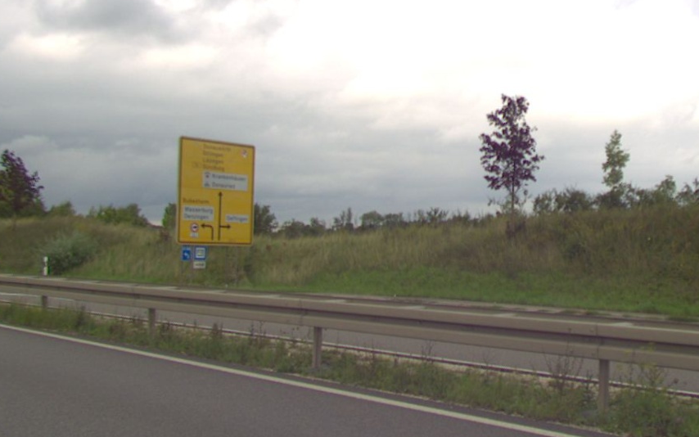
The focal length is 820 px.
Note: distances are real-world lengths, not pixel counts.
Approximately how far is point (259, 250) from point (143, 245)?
26.6 feet

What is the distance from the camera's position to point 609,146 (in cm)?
3465

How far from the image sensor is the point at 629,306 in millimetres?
24319

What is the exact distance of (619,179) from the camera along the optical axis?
33.9 metres

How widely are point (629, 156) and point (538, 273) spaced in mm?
8916

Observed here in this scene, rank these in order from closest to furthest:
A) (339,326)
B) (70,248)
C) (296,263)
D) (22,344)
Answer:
(339,326) → (22,344) → (296,263) → (70,248)

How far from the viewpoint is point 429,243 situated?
3437 cm

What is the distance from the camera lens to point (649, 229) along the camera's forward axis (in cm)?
2779

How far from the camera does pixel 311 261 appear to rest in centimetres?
3725

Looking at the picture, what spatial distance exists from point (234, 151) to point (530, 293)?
48.8ft

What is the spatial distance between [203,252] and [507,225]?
12717 mm

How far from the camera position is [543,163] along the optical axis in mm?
31381

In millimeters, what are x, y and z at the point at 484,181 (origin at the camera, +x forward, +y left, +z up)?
(31838, -5352, 1439)

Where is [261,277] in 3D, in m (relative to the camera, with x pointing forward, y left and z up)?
(37.48, 3.84, -2.55)

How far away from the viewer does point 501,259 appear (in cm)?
3047

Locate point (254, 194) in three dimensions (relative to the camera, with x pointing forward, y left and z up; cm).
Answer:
(3598, 394, 100)

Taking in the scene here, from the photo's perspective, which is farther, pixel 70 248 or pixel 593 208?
pixel 70 248

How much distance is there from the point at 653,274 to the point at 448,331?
770 inches

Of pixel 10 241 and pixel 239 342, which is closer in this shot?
pixel 239 342

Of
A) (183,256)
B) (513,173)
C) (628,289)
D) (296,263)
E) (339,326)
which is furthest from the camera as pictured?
(183,256)

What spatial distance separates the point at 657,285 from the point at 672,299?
108cm

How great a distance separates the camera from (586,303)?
25.6 meters

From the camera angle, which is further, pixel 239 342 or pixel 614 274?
pixel 614 274
